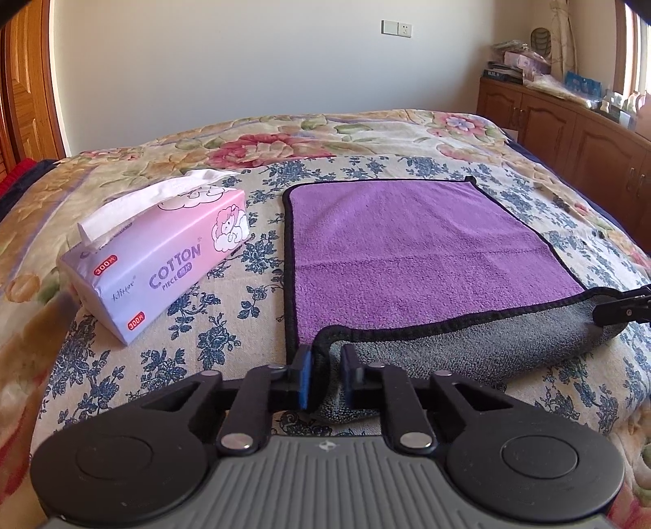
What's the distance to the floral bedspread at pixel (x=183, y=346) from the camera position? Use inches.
~7.3 in.
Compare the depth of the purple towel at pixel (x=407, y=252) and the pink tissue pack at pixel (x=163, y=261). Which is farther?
The purple towel.
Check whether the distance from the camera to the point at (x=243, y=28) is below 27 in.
No.
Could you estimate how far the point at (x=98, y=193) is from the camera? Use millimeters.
~448 mm.
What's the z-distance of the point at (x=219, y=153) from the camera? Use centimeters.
~59.1 cm.
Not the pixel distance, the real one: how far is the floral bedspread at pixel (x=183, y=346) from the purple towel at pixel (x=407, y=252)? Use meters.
~0.196 m.
